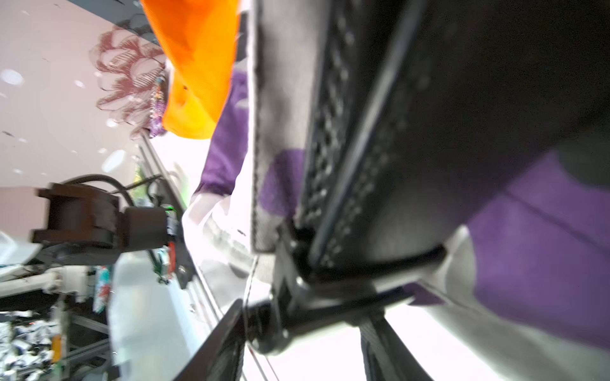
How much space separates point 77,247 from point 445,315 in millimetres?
364

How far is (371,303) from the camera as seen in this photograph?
76 millimetres

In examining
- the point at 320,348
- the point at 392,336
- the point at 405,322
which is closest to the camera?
the point at 392,336

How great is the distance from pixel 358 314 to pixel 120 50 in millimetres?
629

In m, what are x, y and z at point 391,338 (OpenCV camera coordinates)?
(0.029, 0.046, 0.070)

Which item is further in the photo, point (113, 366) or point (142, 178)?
point (113, 366)

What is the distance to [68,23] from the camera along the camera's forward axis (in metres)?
0.390

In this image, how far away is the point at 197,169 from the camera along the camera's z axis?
0.320 metres

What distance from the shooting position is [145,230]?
1.034 feet

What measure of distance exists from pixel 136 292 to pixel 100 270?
39.8 centimetres

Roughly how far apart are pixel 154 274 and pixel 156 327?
86 mm

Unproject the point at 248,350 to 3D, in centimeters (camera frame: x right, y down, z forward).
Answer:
(-5.7, 15.5, 21.9)

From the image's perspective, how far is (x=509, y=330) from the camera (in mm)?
98

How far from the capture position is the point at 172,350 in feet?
1.103

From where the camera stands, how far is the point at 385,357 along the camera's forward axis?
6.8 cm

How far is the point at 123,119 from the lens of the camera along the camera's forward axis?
50.5 centimetres
